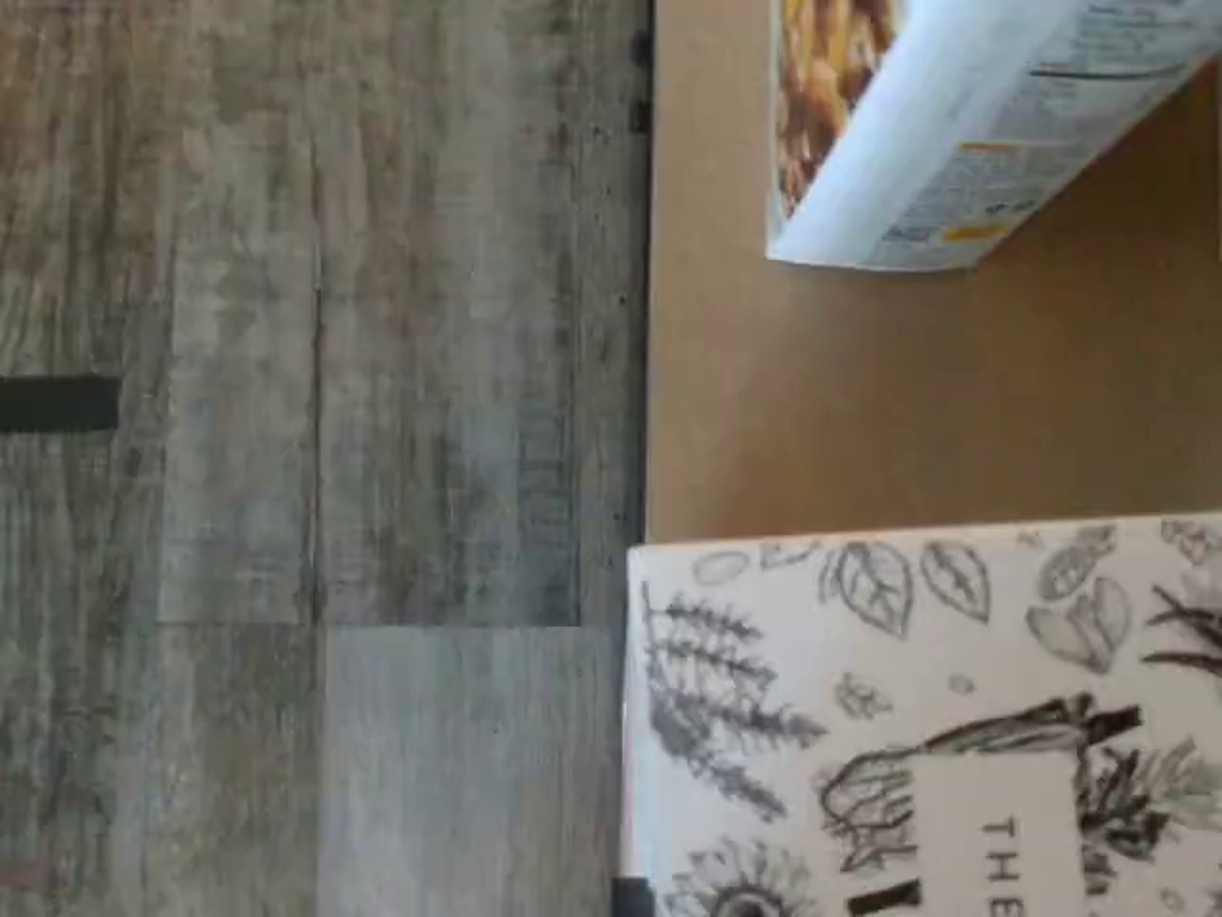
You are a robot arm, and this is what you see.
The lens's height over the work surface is 309 mm.
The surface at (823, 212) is 44 mm above the work surface.
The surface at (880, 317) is 0 mm above the work surface.
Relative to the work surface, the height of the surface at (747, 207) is 0 mm.
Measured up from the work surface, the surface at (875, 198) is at 58 mm.
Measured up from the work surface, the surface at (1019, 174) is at 75 mm.
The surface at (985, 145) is 90 mm above the work surface.
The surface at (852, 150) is 82 mm above the work surface.
